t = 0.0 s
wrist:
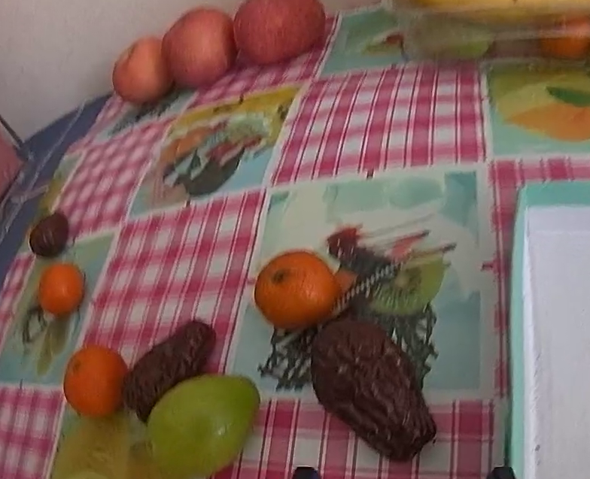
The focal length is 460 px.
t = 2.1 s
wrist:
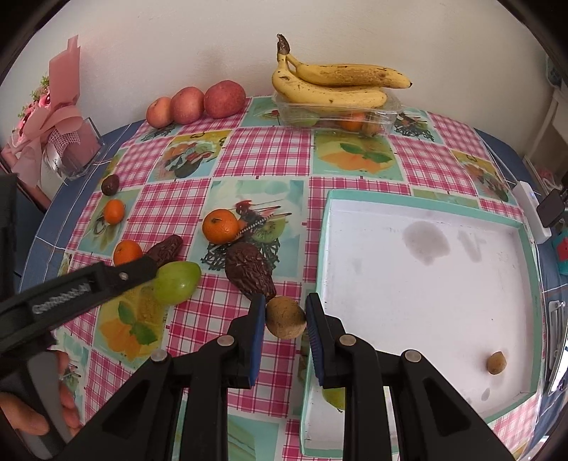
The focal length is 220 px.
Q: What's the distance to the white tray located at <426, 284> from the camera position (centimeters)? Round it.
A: 17 centimetres.
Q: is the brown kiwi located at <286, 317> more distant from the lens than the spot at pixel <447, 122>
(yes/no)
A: No.
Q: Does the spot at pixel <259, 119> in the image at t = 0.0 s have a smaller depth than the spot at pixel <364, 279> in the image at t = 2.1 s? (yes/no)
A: No.
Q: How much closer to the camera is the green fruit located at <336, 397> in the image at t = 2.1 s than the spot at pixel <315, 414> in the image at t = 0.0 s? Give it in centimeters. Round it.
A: 6 centimetres.
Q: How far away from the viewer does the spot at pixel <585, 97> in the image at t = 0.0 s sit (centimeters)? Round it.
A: 23 centimetres.
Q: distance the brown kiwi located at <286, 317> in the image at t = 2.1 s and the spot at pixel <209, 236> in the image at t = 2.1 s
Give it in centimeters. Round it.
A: 12 centimetres.
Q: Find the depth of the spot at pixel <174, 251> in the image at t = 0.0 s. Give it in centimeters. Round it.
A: 28 centimetres.
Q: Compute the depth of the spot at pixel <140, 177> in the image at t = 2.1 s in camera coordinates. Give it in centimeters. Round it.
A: 28 centimetres.
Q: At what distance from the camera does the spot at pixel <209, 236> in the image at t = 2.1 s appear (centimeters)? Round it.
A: 20 centimetres.
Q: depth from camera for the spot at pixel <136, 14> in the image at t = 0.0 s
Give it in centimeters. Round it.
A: 46 centimetres.
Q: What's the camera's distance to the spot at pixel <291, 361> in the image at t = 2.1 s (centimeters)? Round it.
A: 16 centimetres.
